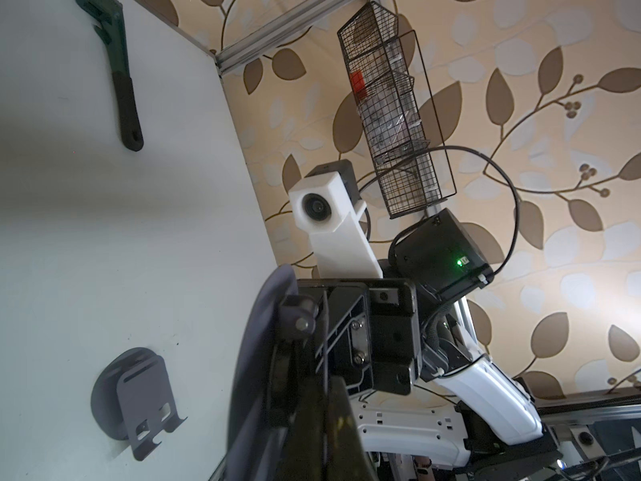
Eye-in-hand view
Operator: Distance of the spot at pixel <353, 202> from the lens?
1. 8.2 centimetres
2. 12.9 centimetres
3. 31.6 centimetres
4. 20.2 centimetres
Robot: 4
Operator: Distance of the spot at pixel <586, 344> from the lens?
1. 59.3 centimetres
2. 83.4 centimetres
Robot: 1
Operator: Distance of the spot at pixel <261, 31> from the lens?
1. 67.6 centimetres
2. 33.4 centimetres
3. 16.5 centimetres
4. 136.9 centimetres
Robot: 1
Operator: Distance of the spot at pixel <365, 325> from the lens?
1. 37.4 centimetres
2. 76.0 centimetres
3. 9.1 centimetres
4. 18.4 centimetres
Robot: 4
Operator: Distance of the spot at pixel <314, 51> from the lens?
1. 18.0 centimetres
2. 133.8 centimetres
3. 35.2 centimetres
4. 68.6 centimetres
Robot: 4
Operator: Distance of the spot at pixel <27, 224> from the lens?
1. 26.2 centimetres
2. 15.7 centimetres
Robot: 1
